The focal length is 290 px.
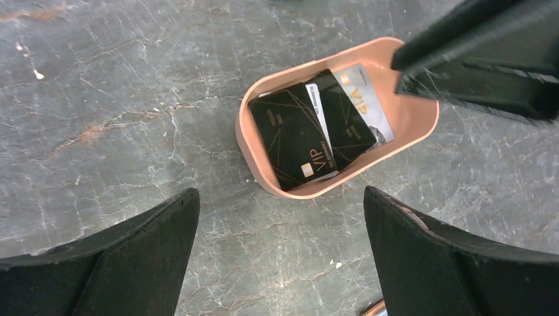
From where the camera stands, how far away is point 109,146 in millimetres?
222

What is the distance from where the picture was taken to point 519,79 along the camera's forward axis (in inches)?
5.80

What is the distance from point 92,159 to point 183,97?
0.279ft

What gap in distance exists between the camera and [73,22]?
22.6 cm

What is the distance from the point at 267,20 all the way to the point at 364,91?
119mm

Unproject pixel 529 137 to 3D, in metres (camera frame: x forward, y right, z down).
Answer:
(0.365, 0.317, -0.028)

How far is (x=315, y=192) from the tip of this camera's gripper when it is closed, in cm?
8.0

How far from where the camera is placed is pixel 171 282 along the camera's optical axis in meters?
0.11

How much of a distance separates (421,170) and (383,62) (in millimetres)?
122

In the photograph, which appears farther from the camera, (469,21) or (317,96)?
(317,96)

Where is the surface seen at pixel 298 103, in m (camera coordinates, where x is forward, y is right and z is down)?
(0.254, 0.013, -0.050)

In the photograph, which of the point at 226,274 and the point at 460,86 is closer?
the point at 460,86

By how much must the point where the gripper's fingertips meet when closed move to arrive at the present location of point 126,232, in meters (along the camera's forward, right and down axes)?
(-0.061, -0.047, 0.004)

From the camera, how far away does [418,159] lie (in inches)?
12.13

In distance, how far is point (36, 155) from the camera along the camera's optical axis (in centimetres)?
20.7

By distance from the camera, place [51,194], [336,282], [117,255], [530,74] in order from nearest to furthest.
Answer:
[117,255], [530,74], [51,194], [336,282]

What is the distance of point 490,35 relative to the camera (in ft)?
0.46

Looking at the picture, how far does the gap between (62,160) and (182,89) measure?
0.344 feet

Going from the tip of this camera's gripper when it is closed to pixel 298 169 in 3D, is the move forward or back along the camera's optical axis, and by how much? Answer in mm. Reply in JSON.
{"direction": "forward", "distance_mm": 103}

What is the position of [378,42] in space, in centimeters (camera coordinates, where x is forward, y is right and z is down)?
(26.1, 8.7, -10.7)

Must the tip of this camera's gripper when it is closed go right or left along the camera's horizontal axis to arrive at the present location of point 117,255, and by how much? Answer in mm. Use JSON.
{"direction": "left", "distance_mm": 43}

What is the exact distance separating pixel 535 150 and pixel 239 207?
1.269 ft

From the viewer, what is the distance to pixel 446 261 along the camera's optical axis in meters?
0.07

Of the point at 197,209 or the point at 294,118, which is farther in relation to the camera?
the point at 294,118

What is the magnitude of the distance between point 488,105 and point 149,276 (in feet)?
0.60

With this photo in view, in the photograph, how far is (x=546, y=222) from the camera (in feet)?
1.16

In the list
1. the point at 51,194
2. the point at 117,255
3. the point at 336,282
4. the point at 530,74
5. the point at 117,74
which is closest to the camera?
the point at 117,255
